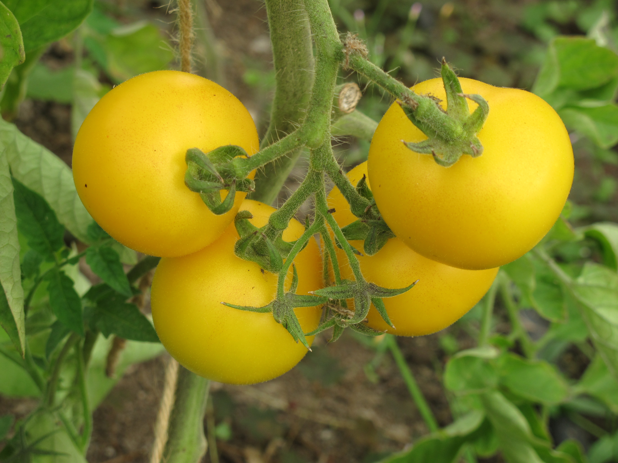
Hey, how wide's the green sepal at (x=448, y=123)? (Unit: millimetres) Roughly is fine. Just the number. Answer: 27
Let me know whether the ripe yellow tomato at (x=477, y=186) exceeds 150 millimetres in width. True or false? Answer: false
Okay, and how long is the tomato cluster at (x=403, y=193)? (Unit: millimetres) Roughly is fine. Just the number. Answer: 150
